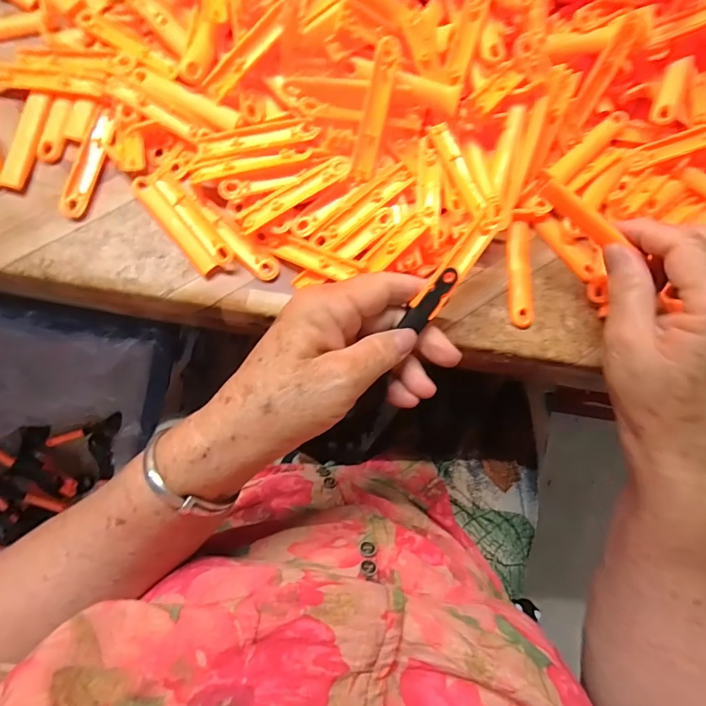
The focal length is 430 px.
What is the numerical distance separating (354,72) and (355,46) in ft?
0.046

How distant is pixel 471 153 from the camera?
0.283 meters

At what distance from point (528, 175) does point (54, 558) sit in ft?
1.145

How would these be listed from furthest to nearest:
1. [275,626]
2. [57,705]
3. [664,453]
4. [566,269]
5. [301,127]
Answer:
[566,269], [301,127], [664,453], [275,626], [57,705]

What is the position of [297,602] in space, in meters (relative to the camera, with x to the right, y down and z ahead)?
(-0.026, 0.116, 0.200)

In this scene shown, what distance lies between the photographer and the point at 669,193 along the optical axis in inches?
11.70

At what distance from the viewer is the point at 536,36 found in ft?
0.882

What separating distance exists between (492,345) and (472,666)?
0.570 feet

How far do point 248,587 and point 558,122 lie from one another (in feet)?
1.092

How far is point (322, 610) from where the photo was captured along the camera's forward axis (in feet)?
0.654

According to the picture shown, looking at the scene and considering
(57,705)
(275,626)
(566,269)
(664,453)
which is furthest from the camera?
(566,269)

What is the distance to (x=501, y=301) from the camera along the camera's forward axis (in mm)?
284

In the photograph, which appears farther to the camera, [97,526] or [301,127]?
[301,127]

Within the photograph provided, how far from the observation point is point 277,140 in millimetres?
261

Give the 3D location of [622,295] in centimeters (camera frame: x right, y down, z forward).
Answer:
(14.9, -3.2, 23.7)

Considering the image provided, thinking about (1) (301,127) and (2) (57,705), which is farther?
(1) (301,127)

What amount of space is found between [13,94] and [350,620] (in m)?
0.370

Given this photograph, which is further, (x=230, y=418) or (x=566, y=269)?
(x=566, y=269)

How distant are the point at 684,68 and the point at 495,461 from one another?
330 mm

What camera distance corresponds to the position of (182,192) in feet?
0.882

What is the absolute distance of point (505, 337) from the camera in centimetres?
28.0

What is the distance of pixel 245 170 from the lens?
265 millimetres

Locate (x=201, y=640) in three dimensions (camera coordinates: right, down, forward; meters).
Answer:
(-0.066, 0.125, 0.188)
